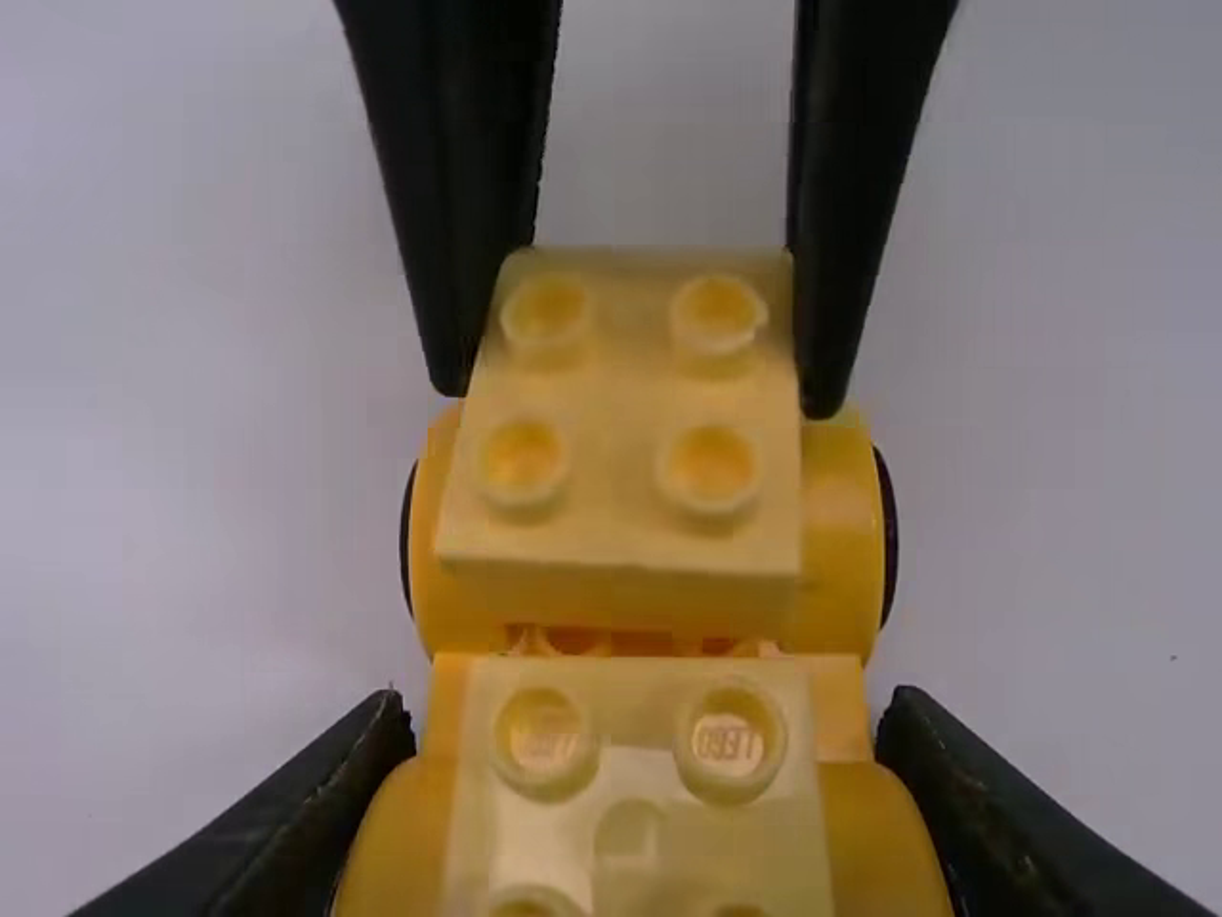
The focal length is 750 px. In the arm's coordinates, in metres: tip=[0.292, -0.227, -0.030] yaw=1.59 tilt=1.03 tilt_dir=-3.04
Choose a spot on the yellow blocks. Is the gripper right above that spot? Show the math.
Yellow blocks: at (619, 516)
Spot straight below the gripper: (631, 736)
Offset right in the image ≈ 0.005 m
Offset up in the image ≈ 0.010 m
Image right, in the arm's axes = (cos(yaw), sin(yaw)) = (cos(1.59), sin(1.59)) = (-0.019, 1.000)
Image up, in the arm's axes = (-sin(yaw), cos(yaw)) = (-1.000, -0.019)
Move = offset right × image right + offset up × image up = 0.005 × (-0.019, 1.000) + 0.010 × (-1.000, -0.019) = (-0.010, 0.005) m
New position = tip + move = (0.292, -0.227) + (-0.010, 0.005) = (0.282, -0.222) m
Distance to move = √((-0.010)² + 0.005²) = 0.011 m
Lined up (within 0.02 m)? 0.011 < 0.02, so yes
